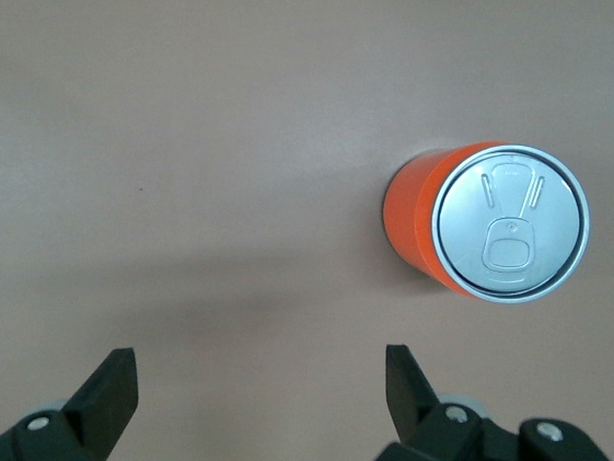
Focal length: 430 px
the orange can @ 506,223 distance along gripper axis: 273 millimeters.
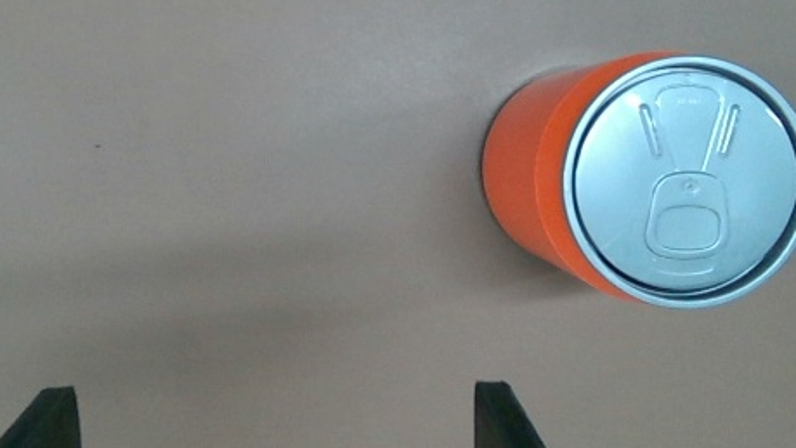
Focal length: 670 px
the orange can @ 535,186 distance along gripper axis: 318 millimeters.
